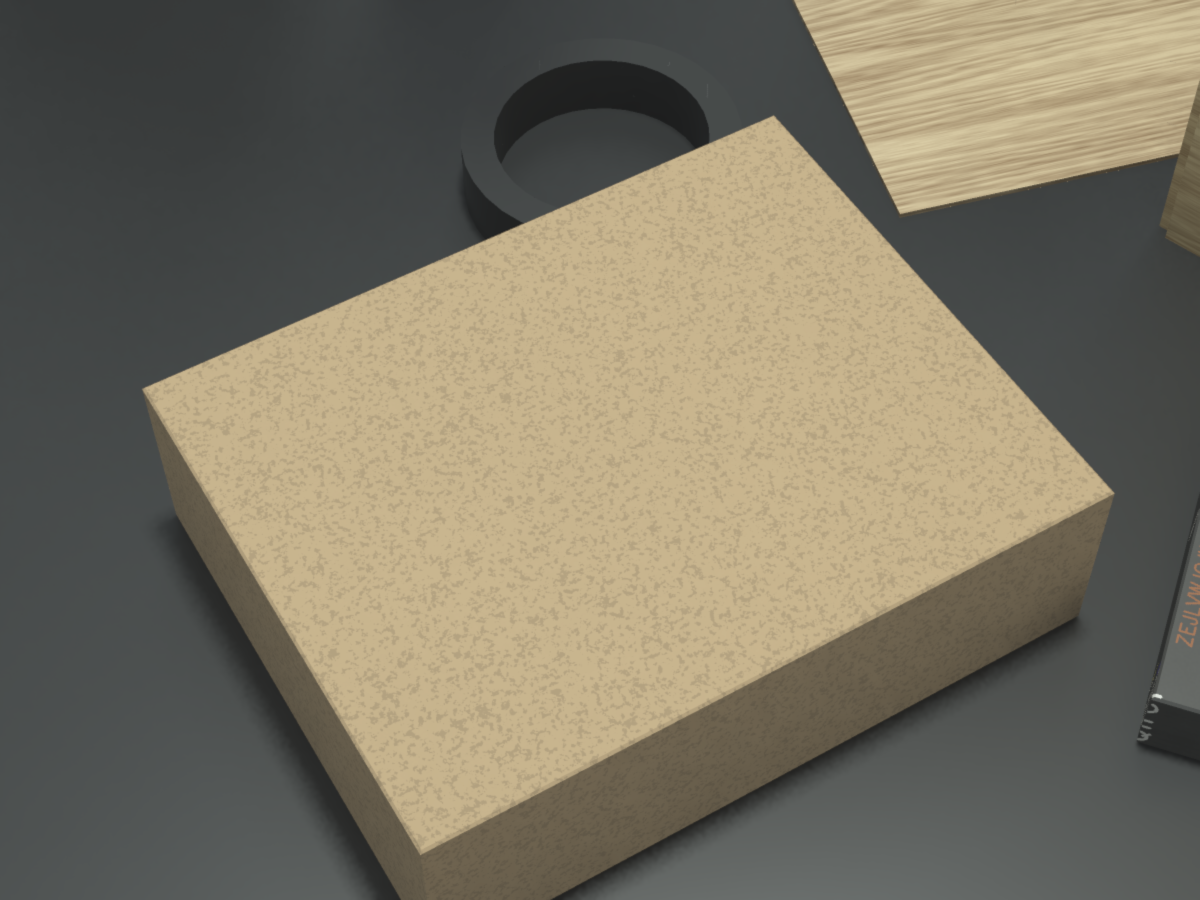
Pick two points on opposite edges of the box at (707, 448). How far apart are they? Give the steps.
Real size ≈ 23.3 cm
Edges: (274, 682), (954, 316)
Size in the image = √((954 − 274)² + (682 − 316)²) = 772 px
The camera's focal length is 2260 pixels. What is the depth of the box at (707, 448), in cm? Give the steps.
Distance from the camera = focal length × real size / size in the image = 2260 × 23.3 / 772 = 68.2 cm
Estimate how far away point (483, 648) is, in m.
0.617
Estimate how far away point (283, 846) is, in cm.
65.4
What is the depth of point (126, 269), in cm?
79.0
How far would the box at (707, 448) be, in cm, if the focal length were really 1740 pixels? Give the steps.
Distance from the camera = focal length × real size / size in the image = 1740 × 23.3 / 772 = 52.5 cm
